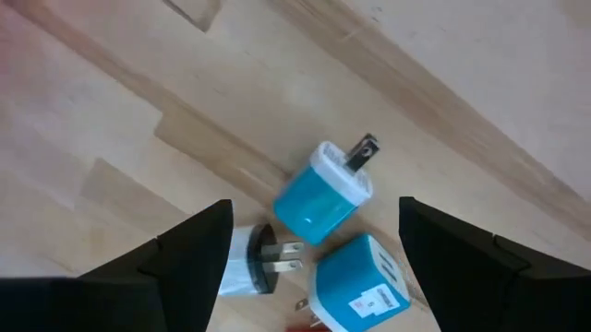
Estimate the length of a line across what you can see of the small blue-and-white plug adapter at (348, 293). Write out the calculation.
True size ≈ 4.8 cm
Endpoints: (313, 316), (396, 264)
Size in pixels = √((396 − 313)² + (316 − 264)²) = 98 px
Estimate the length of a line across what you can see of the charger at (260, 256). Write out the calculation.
True size ≈ 3.2 cm
Endpoints: (260, 225), (260, 293)
Size in pixels = 293 − 225 = 68 px
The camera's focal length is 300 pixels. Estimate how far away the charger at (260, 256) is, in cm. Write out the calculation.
Distance = focal length × true size ÷ size in pixels = 300 × 3.2 ÷ 68 = 14.1 cm
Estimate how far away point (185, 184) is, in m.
0.160
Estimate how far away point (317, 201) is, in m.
0.122
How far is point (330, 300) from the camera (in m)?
0.137
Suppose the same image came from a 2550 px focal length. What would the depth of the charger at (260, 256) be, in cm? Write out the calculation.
Distance = focal length × true size ÷ size in pixels = 2550 × 3.2 ÷ 68 = 120.0 cm
